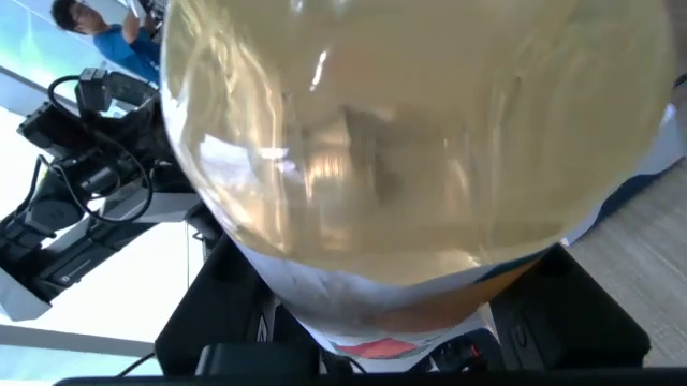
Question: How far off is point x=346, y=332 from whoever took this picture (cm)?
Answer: 8.8

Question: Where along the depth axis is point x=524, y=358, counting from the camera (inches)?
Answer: 3.1

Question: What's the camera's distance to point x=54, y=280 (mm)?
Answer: 471

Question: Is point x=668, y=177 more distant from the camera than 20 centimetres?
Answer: Yes

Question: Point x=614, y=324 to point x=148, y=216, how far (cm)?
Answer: 46.6

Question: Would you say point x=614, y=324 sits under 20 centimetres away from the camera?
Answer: Yes

